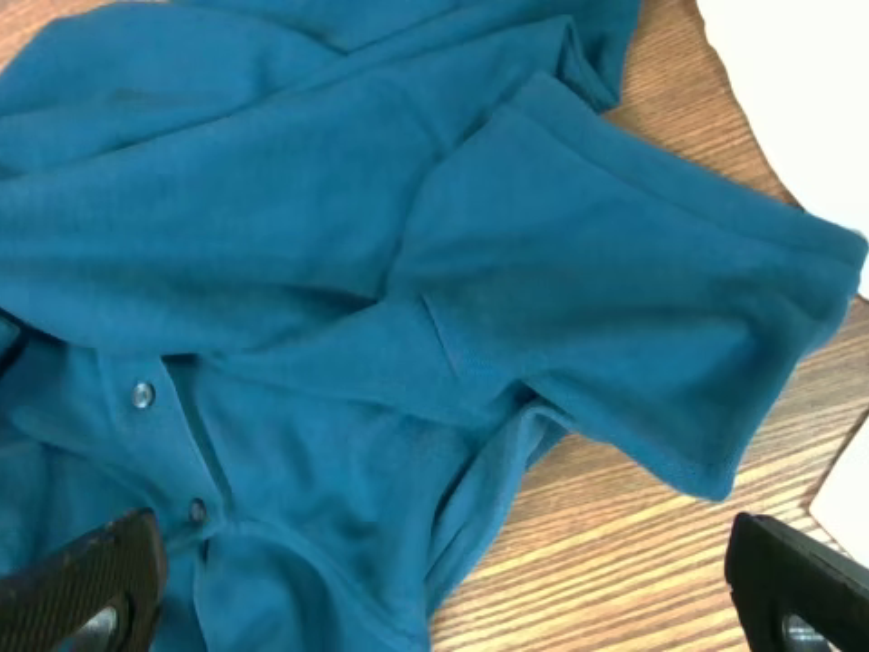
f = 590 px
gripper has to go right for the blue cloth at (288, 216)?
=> No
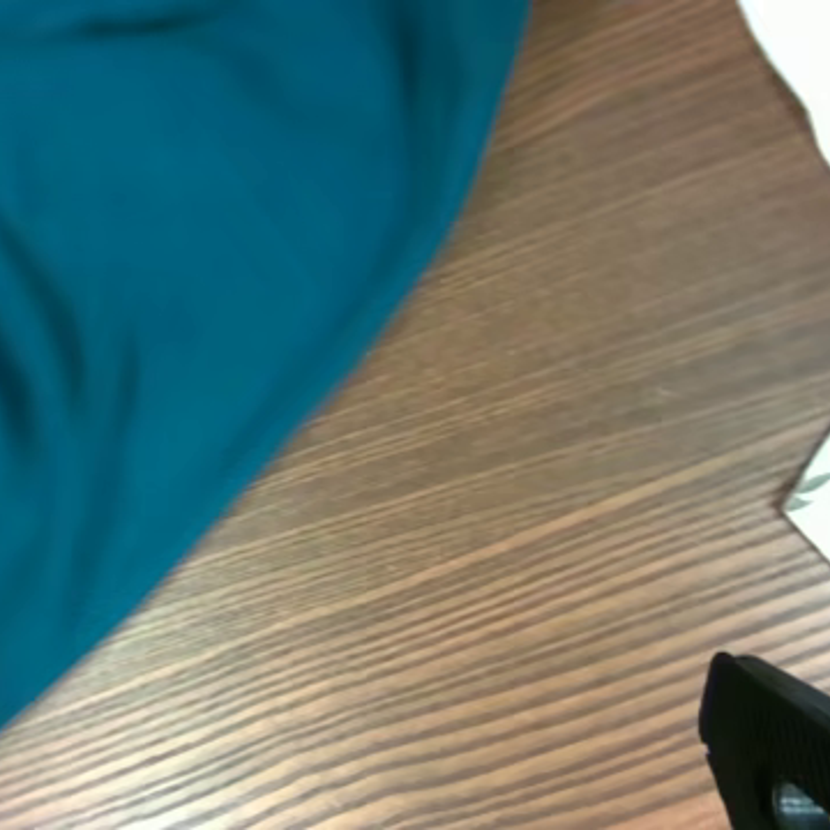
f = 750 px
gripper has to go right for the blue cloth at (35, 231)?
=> No
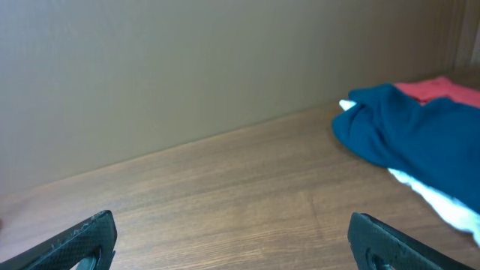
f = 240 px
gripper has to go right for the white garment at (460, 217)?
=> Yes
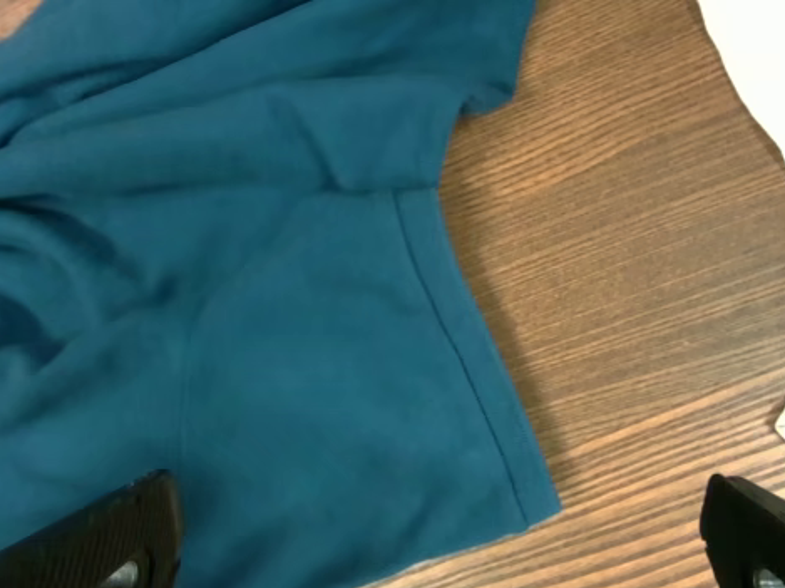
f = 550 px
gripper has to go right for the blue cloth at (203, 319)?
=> No
